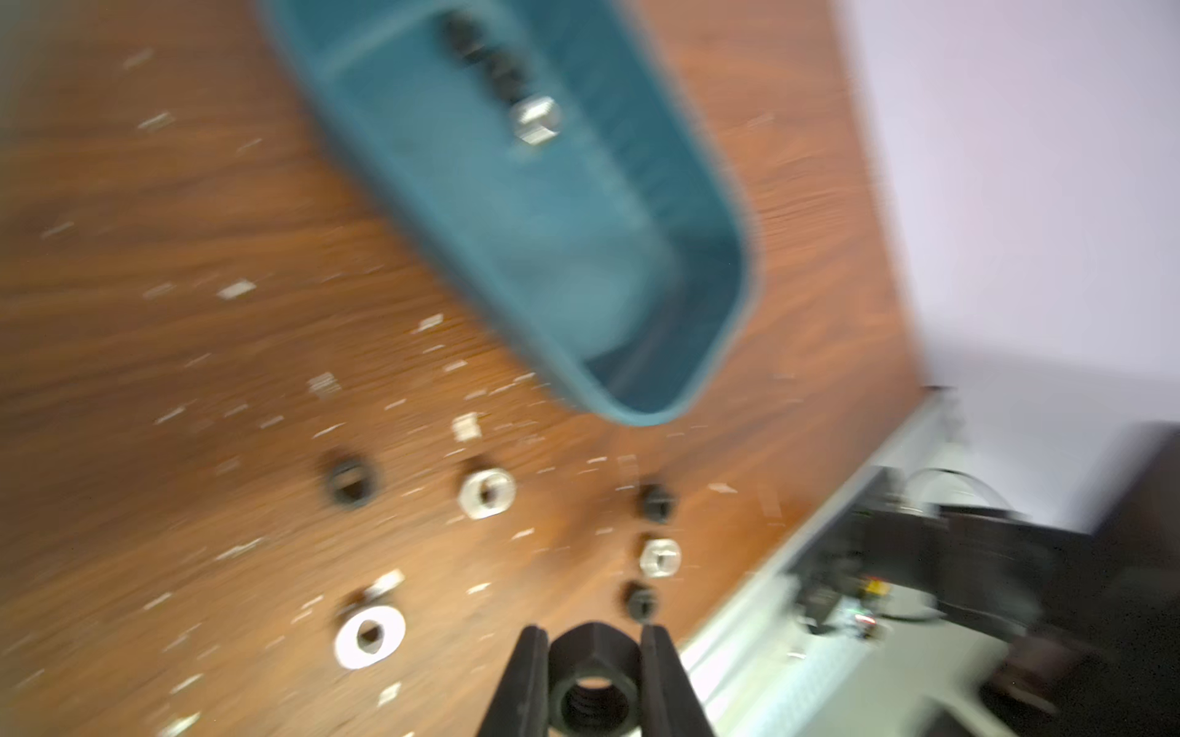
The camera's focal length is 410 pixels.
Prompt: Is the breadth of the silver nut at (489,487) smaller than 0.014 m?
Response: no

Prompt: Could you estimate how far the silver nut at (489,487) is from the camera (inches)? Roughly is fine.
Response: 9

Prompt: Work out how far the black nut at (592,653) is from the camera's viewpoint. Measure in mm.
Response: 79

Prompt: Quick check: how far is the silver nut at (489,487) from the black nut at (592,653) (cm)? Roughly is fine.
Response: 17

